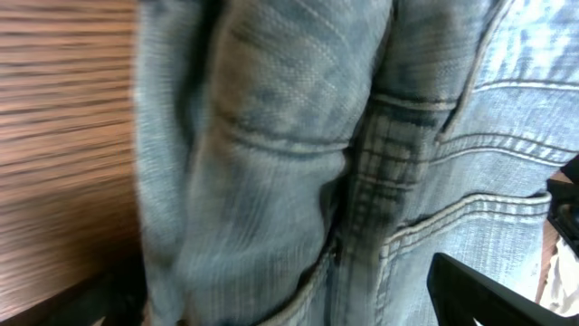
The off-center distance of the denim at (358, 125) from the gripper centerline is 25 mm right.
Projected onto the approach axis, the distance from the fingertips to the denim at (358, 125) comes to 28 mm.
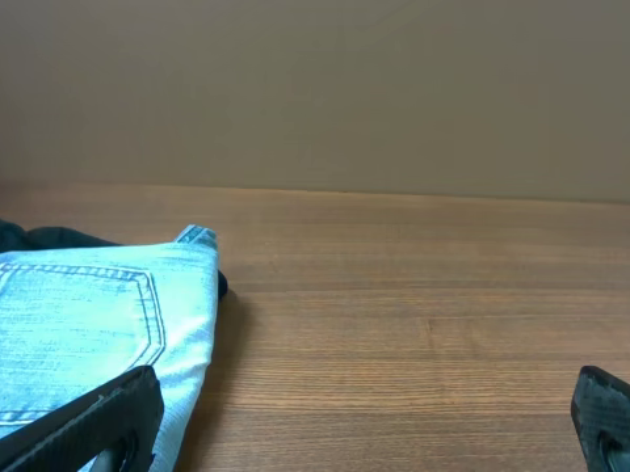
The off-center distance of the denim at (68, 315) from the gripper centerline is 198 mm left.
Projected onto the approach axis, the distance from the fingertips to the denim at (68, 315) comes to 155 mm.
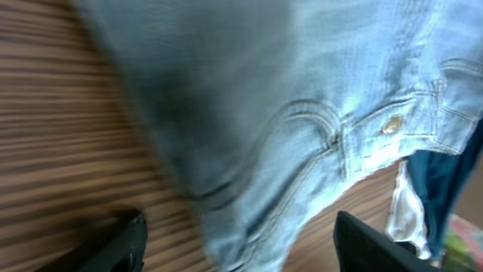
The off-center distance of the denim at (270, 82) from the gripper centerline is 14 mm right.
Projected onto the approach axis, the distance from the fingertips to the denim at (270, 82) comes to 44 mm.
